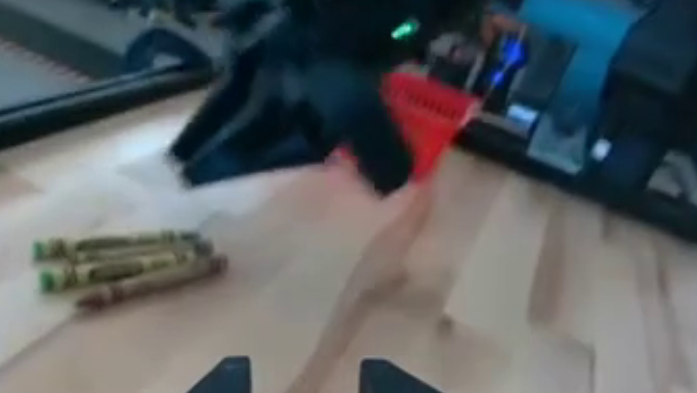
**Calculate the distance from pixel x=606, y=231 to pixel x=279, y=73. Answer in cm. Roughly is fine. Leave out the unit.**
38

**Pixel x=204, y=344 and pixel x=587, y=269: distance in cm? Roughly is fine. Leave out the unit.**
33

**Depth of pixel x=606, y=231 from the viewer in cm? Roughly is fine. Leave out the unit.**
60

